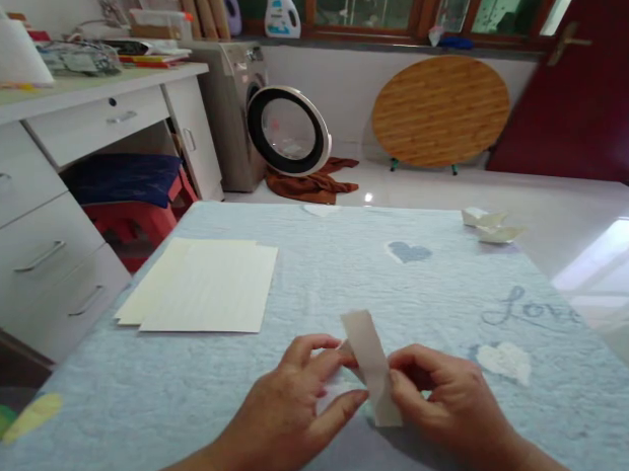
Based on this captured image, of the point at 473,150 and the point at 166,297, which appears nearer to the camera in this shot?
the point at 166,297

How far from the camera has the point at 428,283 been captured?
1.482ft

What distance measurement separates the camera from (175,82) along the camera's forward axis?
101.2 cm

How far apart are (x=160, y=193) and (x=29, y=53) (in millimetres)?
415

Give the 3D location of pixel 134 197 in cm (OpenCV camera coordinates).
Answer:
(-44.8, -12.9, 82.4)

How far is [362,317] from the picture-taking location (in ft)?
0.905

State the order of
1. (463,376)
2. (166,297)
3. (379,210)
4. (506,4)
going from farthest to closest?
(506,4) → (379,210) → (166,297) → (463,376)

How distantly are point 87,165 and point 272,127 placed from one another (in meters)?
1.236

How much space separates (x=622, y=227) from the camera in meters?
2.737

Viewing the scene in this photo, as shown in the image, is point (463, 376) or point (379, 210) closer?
point (463, 376)

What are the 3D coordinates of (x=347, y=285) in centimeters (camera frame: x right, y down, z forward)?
(4.7, 9.3, 44.6)

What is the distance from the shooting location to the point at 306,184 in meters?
1.726

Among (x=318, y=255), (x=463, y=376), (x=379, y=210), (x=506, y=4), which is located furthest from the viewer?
(x=506, y=4)

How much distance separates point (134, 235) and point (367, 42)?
1.733 metres

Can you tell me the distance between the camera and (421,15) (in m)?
1.643

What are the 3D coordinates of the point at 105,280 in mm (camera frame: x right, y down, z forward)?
(-520, 148, 834)

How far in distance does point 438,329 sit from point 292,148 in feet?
4.482

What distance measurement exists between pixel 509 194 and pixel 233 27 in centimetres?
196.8

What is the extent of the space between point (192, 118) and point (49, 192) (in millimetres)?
668

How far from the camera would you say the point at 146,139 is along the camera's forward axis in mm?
1034

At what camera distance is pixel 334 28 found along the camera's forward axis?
5.983ft

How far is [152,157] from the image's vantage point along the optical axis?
1003mm

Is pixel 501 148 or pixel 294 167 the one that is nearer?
pixel 294 167
